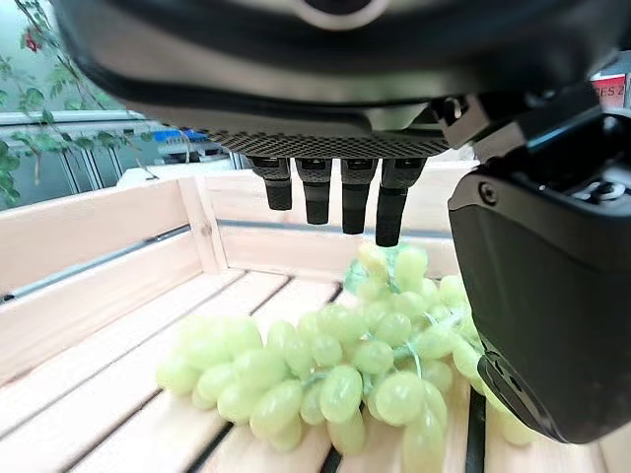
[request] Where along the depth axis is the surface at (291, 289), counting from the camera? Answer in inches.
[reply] 14 inches
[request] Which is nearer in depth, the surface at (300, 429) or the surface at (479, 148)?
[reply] the surface at (479, 148)
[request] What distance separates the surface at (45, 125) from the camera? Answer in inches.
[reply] 27 inches
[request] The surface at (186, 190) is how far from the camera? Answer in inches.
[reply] 15 inches
